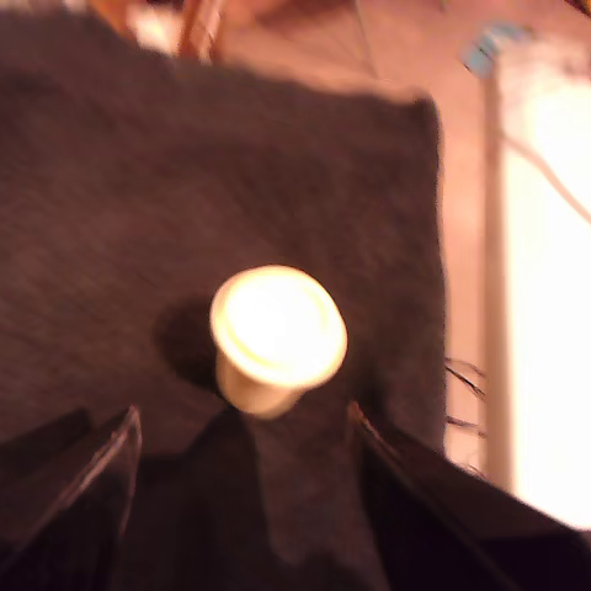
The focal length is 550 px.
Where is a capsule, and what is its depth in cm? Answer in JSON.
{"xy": [277, 336], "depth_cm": 15.4}
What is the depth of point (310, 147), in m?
0.258
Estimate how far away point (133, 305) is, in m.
0.196
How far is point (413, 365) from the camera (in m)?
0.186
